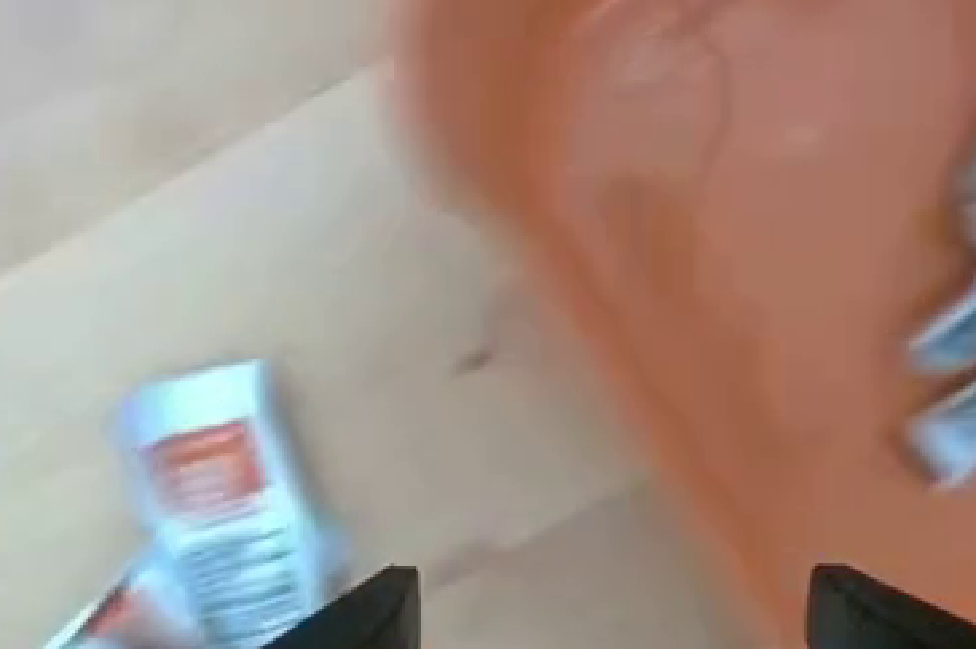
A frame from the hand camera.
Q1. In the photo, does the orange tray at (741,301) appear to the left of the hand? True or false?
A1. False.

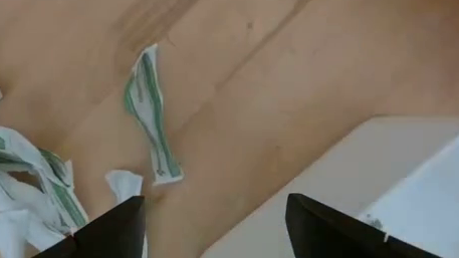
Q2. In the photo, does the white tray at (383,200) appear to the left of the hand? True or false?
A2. False.

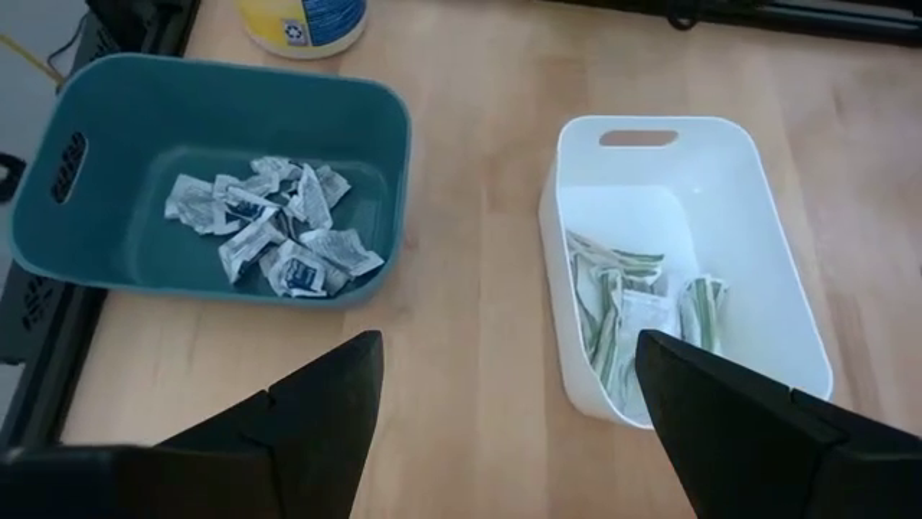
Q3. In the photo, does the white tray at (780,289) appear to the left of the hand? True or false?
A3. False.

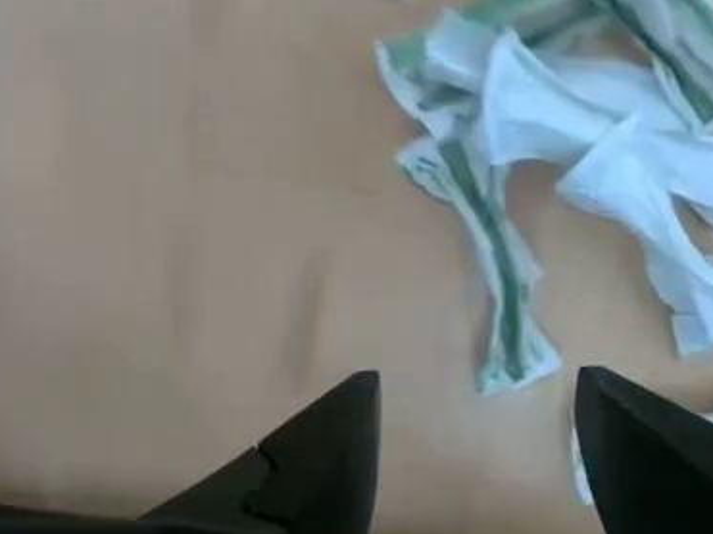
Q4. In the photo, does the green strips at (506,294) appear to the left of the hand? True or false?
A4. False.

